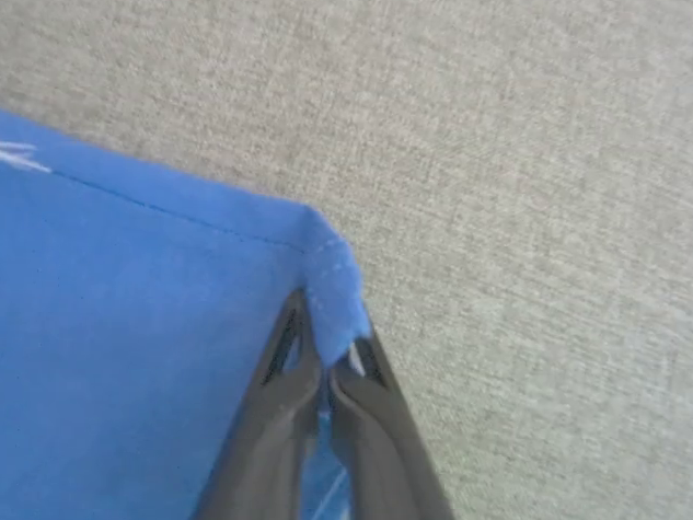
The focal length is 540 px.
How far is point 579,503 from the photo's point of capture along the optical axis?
12.4 cm

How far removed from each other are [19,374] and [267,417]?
5.8 centimetres

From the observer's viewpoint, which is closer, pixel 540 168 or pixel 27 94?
pixel 27 94

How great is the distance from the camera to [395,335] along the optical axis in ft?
0.389

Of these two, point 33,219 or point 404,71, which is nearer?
point 33,219

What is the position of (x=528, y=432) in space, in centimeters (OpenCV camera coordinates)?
(4.0, 3.8, 12.3)

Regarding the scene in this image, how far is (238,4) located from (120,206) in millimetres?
54

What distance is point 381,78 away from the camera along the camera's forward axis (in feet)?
0.408

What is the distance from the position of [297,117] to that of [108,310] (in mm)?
57

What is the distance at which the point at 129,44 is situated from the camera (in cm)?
11.3

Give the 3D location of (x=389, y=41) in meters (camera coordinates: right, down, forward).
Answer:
(0.010, -0.051, 0.126)

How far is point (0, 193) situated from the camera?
0.099 metres

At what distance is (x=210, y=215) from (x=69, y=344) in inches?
1.45

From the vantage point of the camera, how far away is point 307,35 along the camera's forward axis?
12.2 cm

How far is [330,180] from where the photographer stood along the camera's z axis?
0.390ft

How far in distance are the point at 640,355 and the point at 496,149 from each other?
58mm

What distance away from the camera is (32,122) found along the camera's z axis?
0.101 metres

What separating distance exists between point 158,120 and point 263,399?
0.068 metres

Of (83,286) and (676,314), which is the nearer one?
(83,286)

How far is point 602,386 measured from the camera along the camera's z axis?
12.8cm

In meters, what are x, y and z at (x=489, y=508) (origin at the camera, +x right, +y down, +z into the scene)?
(0.031, 0.054, 0.120)
